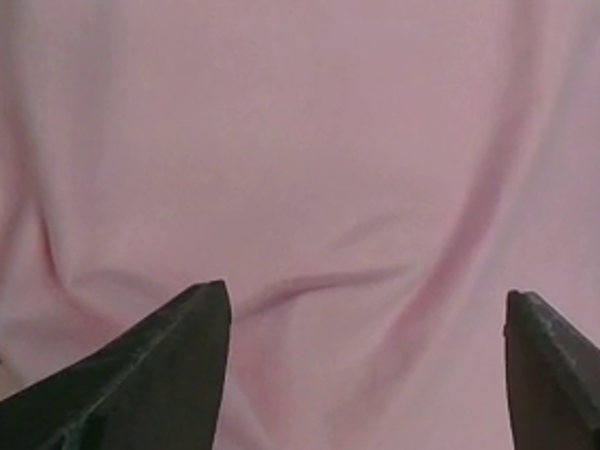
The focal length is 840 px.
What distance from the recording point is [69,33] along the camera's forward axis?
0.837 ft

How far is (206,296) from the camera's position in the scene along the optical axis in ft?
0.458

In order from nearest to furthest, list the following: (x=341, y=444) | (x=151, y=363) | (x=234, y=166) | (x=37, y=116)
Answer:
1. (x=151, y=363)
2. (x=37, y=116)
3. (x=234, y=166)
4. (x=341, y=444)

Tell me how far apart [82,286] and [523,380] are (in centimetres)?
17.3

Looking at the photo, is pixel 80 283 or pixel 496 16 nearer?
pixel 80 283

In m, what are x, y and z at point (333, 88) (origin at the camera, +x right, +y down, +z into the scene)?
(0.012, -0.047, 0.288)

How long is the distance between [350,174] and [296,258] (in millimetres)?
35

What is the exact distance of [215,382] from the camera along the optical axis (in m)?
0.143

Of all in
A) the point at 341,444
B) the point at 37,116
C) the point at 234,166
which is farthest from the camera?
the point at 341,444

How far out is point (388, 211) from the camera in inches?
11.83

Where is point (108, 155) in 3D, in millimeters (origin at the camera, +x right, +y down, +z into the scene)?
(-58, -22, 263)

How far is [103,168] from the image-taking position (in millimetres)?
263

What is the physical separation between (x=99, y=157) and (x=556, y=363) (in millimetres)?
188

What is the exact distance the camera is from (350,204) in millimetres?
295

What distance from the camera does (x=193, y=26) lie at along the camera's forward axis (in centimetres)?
26.9

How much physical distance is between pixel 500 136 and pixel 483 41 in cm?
3.7

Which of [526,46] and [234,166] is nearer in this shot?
[234,166]

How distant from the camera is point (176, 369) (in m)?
0.118

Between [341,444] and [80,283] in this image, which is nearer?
[80,283]

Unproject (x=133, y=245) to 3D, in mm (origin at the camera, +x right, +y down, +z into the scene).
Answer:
(-50, 6, 268)

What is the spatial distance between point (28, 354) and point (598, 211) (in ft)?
0.729

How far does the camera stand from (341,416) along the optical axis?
300mm

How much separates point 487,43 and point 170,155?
0.419ft
